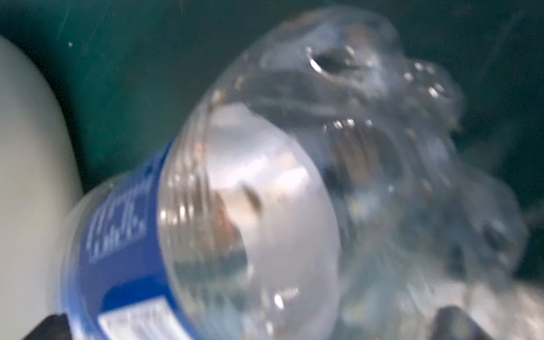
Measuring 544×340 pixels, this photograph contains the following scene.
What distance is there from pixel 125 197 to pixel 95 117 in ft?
0.288

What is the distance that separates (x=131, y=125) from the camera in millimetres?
154

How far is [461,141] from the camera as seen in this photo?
0.097 metres

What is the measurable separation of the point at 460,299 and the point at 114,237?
0.074 meters

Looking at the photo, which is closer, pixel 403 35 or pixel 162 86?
pixel 403 35

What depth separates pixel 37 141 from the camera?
148mm

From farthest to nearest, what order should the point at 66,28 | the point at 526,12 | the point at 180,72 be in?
the point at 66,28 > the point at 180,72 > the point at 526,12

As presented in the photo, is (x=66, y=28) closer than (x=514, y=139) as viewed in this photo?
No

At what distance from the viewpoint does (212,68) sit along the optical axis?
0.402ft

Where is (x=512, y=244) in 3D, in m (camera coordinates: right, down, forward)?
(0.057, 0.016, 0.101)

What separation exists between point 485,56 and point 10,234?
0.530ft

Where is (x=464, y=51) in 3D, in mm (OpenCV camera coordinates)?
(43, -26, 88)

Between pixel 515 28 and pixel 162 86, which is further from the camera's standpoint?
pixel 162 86

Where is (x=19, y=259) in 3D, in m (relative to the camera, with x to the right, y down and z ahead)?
(-0.097, 0.031, 0.146)

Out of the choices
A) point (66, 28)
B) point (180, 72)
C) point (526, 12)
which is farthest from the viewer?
point (66, 28)

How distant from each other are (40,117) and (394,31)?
0.454 feet

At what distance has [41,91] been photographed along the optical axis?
0.502 ft

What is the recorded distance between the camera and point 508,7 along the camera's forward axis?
0.081 metres

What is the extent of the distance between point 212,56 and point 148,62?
31 mm

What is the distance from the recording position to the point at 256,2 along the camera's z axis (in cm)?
10.6

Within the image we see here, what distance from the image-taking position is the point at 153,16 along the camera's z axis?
0.414ft

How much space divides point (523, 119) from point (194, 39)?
9.2 centimetres

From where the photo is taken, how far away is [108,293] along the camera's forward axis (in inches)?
3.62
